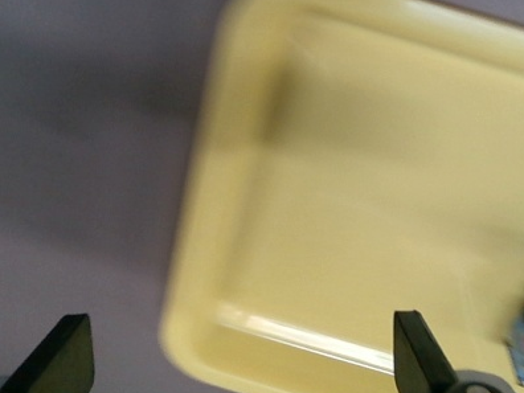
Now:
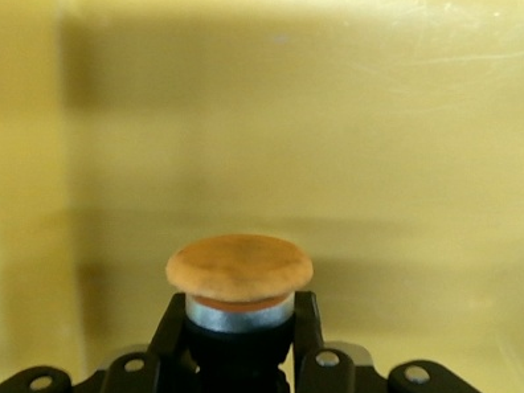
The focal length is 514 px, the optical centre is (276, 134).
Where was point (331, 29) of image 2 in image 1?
[448, 86]
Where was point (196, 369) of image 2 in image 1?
moved
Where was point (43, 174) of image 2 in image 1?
[245, 126]
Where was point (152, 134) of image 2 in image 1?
[317, 117]
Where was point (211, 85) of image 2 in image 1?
[363, 99]
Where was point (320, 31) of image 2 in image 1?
[441, 85]
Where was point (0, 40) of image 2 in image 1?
[253, 52]
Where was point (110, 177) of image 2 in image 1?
[282, 135]
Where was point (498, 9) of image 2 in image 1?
out of view
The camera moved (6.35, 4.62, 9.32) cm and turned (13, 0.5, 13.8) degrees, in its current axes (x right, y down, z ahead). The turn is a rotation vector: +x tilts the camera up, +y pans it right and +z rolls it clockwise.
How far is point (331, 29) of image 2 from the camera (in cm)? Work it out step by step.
In image 1: (448, 86)
Lens distortion: small
Without the rotation = (448, 86) rotated by (-13, -0.5, -13.8) degrees = (440, 163)
Disparity in y = 163 - 29 = 134 px
Pixels from centre = 163 - 134 = 29 px
Depth = (focal length · move down - pixels from centre · move ahead) / disparity = (514 · 4.62 - 29 · 9.32) / 134 = (2374.68 - 270.28) / 134 = 2104.4 / 134 = 15.7 cm
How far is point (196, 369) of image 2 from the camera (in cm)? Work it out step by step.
In image 1: it moved, so can't triangulate
Depth by eye ≈ 13.4 cm
